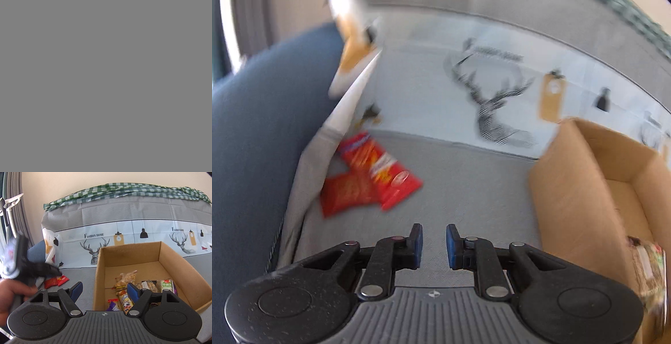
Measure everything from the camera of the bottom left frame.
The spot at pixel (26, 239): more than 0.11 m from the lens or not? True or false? true
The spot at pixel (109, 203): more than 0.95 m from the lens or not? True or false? false
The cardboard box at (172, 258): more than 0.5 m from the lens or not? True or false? false
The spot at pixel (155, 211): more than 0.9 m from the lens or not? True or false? false
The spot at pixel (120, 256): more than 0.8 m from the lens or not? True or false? false
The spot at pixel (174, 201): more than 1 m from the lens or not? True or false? false
